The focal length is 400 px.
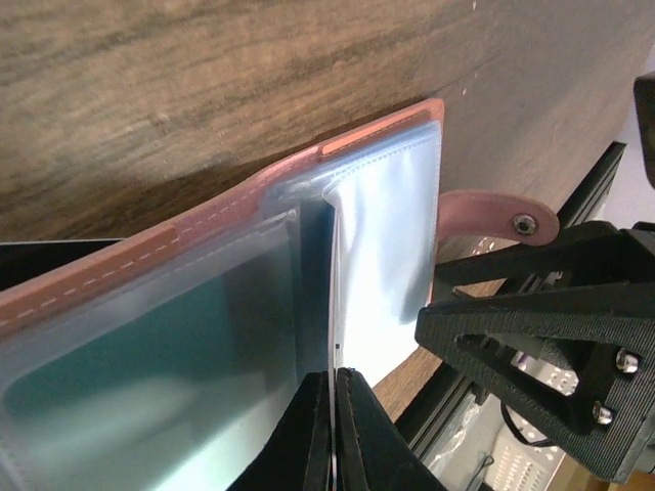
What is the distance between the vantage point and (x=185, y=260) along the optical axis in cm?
7.9

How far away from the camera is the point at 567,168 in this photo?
32.4cm

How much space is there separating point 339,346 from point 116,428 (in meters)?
0.068

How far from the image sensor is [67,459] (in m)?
0.074

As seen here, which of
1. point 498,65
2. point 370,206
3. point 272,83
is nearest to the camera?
point 272,83

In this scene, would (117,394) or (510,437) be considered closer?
(117,394)

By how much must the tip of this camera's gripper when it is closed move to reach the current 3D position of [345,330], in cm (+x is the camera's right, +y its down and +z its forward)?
(0.4, -0.8, 3.4)

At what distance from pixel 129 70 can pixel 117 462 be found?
7.7cm

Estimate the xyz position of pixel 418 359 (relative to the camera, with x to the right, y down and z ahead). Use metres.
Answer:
(0.047, 0.060, 0.218)

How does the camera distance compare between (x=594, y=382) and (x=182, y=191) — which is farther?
(x=594, y=382)

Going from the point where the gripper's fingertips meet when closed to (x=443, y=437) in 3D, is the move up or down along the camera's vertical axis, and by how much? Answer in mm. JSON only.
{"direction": "down", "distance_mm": 116}

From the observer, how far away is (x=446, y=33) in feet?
0.409

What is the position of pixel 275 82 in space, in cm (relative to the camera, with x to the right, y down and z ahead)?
(-1.2, -3.5, 8.4)

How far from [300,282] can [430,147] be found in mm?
60

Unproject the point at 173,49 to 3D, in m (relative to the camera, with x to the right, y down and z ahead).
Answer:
(-0.026, -0.033, 0.066)

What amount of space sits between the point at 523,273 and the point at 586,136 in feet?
0.792

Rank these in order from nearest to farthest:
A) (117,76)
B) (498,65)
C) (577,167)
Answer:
(117,76)
(498,65)
(577,167)

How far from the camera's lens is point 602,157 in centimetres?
48.8

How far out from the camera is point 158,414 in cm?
8.7

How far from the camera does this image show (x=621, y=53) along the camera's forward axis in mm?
320

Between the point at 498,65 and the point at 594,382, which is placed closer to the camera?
the point at 594,382

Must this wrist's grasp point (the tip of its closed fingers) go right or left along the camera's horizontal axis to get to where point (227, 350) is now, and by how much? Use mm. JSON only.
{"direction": "left", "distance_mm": 26}

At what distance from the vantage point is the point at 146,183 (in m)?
0.071

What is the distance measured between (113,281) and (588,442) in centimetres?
14.7

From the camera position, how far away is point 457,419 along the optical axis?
0.334 m

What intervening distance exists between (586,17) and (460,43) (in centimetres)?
14.8

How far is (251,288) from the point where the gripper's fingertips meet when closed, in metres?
0.032
